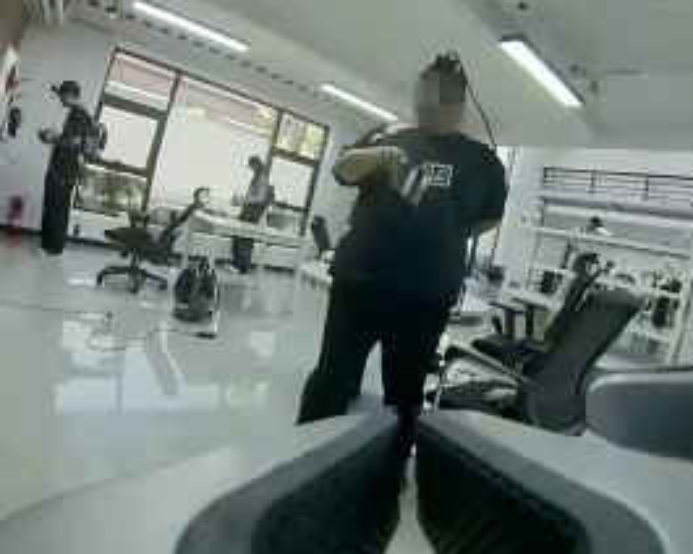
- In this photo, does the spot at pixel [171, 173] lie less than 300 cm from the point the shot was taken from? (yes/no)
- No
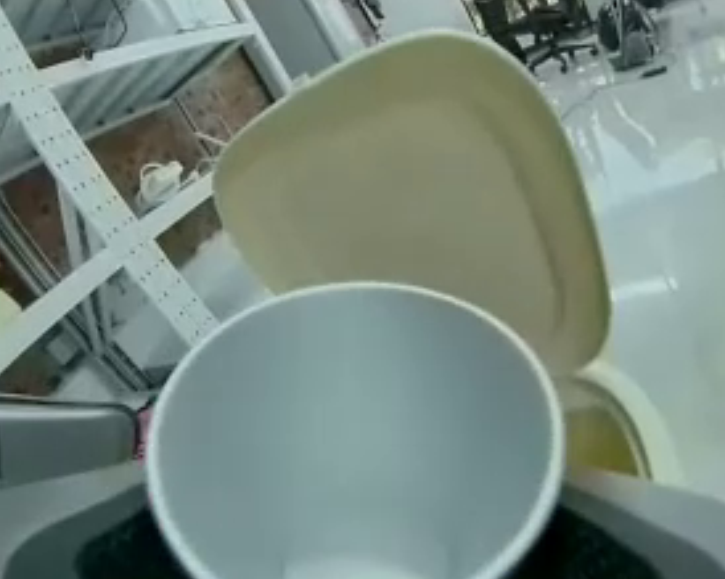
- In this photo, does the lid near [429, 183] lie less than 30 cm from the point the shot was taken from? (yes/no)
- Yes
